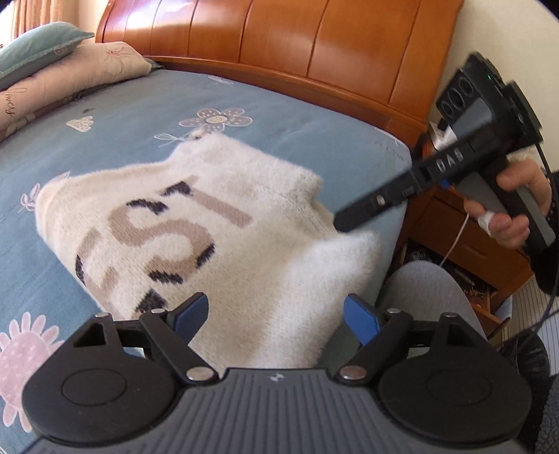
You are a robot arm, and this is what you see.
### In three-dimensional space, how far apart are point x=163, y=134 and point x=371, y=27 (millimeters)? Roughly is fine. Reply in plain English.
It's about 616 millimetres.

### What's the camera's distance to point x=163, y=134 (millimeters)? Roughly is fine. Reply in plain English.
460 millimetres from the camera.

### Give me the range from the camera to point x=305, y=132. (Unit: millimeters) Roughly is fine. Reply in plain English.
Estimated at 540 millimetres.

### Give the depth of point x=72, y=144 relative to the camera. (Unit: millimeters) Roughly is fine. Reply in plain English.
It's about 402 millimetres away.

